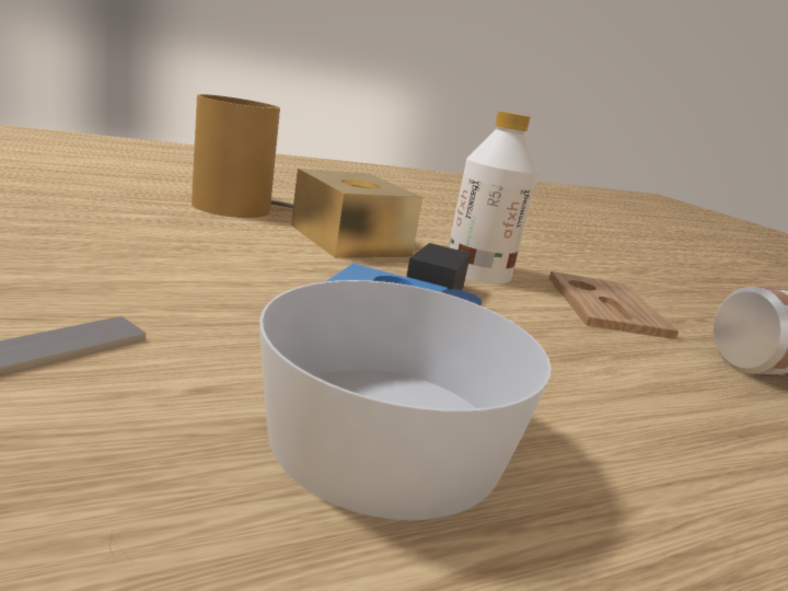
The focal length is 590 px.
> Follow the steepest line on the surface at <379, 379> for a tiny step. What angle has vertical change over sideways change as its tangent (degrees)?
0
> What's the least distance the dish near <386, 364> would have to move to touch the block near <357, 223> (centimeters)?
21.7
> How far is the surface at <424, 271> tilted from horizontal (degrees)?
90
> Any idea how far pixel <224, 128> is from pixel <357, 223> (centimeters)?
17.3
